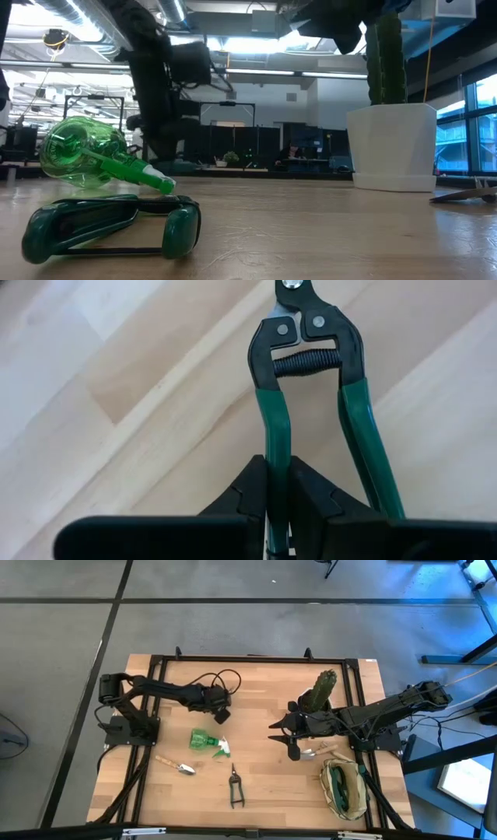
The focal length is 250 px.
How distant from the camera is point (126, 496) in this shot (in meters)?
0.152

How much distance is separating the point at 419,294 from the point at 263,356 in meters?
0.092

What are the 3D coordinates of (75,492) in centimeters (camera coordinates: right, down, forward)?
(-11.2, 4.4, 16.0)

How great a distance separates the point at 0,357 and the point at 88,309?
7.8 cm

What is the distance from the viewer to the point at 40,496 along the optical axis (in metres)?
0.165

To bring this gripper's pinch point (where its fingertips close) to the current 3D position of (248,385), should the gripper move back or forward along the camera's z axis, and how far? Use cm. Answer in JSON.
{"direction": "forward", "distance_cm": 3.2}

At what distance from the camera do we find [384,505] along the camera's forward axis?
9.5 centimetres

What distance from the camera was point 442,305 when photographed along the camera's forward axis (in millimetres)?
124

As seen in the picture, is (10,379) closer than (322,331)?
No

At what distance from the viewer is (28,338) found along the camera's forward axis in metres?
0.175

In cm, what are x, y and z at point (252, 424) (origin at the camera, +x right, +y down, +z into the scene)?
(0.1, 0.1, 14.0)

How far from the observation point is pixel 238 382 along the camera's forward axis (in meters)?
0.143

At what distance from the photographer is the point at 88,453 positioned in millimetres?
160

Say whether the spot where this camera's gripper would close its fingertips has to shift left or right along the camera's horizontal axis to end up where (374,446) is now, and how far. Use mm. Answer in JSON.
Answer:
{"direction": "right", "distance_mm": 37}

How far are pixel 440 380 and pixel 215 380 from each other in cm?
11.6

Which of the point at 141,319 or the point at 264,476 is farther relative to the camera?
the point at 141,319

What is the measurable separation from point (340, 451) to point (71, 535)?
118 mm

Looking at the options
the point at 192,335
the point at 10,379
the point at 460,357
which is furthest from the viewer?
the point at 10,379

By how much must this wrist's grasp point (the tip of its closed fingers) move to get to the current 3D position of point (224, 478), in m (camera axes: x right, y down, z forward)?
(-0.025, 0.012, 0.031)

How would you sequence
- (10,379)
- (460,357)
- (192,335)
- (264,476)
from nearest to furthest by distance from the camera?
(264,476) < (460,357) < (192,335) < (10,379)

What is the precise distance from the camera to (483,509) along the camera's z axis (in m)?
0.116

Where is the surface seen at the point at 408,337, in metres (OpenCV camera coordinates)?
(0.080, -0.043, 0.127)

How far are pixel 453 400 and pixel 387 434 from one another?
3.5 centimetres

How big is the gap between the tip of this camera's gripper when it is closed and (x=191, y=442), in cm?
5.8

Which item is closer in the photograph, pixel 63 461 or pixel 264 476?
pixel 264 476

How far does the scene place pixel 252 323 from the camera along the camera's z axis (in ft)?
0.470

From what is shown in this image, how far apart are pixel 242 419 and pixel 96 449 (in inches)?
3.84
